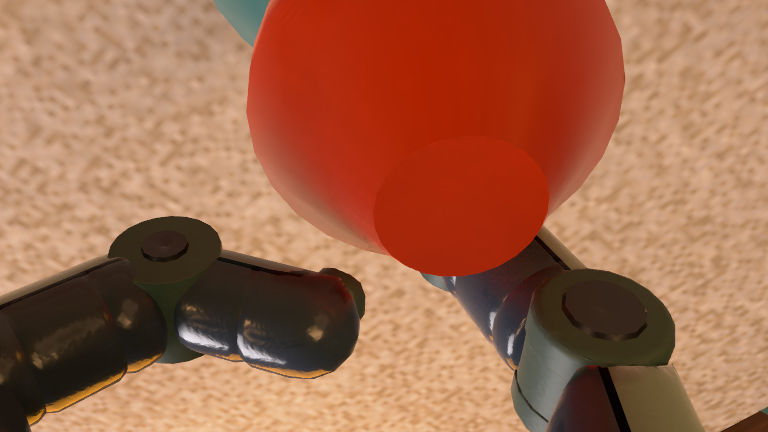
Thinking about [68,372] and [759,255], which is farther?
[759,255]

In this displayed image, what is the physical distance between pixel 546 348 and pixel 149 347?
3.6 centimetres

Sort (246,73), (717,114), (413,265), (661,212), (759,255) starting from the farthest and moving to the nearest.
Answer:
(759,255) > (661,212) > (717,114) > (246,73) > (413,265)

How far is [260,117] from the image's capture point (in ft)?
0.216

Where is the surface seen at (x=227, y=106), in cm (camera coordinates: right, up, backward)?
(-6.3, 4.4, -28.9)

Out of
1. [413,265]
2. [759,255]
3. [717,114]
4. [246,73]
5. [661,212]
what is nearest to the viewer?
[413,265]

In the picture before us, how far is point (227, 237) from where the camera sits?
330 millimetres

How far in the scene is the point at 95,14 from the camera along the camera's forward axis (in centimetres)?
26.2

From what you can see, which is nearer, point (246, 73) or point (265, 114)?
point (265, 114)

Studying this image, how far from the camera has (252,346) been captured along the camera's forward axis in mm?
66

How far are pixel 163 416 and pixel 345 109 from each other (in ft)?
1.274

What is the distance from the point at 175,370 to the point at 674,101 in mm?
279

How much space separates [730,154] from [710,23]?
6.8 centimetres

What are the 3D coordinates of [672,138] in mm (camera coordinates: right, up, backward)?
(126, 34, -314)

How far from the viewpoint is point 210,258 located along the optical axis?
6.9cm

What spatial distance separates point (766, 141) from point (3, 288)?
1.166 ft

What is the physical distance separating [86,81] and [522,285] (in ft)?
0.829

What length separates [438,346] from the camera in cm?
38.6

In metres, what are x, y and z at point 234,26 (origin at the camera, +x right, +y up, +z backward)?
(-0.027, 0.034, -0.131)

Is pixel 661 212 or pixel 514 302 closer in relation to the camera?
pixel 514 302

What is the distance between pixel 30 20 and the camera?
26.2 centimetres

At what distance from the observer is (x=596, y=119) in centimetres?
6.4

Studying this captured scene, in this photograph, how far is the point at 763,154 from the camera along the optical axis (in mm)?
322
